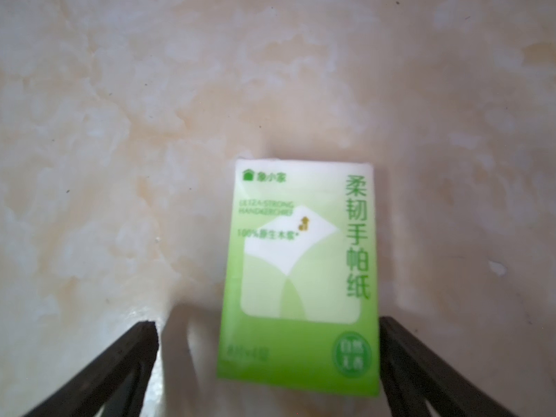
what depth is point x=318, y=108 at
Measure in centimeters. 12.4 centimeters
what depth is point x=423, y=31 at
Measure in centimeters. 13.3 centimeters
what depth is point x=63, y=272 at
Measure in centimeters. 10.5 centimeters
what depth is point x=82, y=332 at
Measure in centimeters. 9.9 centimeters
